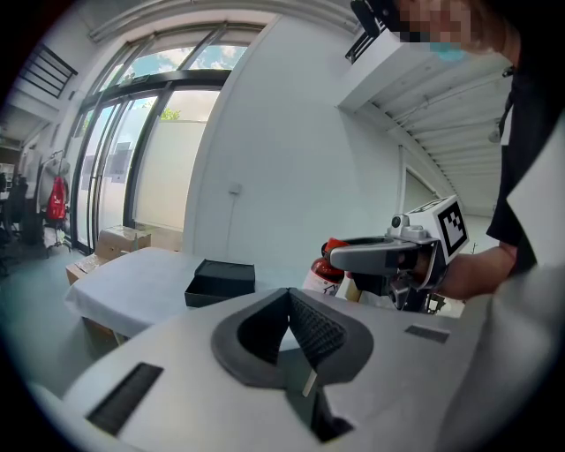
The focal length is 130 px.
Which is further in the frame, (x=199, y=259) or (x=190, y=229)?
(x=190, y=229)

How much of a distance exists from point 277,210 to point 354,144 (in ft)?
3.69

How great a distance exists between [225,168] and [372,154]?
1595mm

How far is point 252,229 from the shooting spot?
1.09 meters

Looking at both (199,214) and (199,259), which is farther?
(199,214)

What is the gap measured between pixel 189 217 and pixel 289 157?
0.98 metres

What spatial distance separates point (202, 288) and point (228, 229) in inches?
25.35

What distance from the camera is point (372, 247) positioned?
126 mm

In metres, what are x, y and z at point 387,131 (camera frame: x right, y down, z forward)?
(1.386, -1.245, 1.292)

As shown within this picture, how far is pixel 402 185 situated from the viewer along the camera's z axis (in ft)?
4.80

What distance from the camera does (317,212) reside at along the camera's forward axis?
1.21m

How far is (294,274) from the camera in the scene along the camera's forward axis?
0.81m

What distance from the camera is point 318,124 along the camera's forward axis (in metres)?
1.12

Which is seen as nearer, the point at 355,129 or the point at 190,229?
the point at 190,229

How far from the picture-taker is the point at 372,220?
1.40m

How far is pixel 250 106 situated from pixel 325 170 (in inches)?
36.52

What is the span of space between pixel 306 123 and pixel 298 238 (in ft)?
3.66

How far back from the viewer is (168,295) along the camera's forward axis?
367mm

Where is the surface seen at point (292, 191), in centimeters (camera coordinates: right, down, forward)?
(7.4, -28.8, 113.9)

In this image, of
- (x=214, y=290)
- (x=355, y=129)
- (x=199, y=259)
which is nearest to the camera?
(x=214, y=290)

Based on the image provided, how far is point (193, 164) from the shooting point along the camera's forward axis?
91.9 cm

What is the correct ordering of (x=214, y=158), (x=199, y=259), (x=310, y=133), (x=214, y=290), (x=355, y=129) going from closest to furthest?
(x=214, y=290) < (x=199, y=259) < (x=214, y=158) < (x=310, y=133) < (x=355, y=129)

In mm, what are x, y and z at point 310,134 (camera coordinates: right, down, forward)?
(248, -851, 1115)
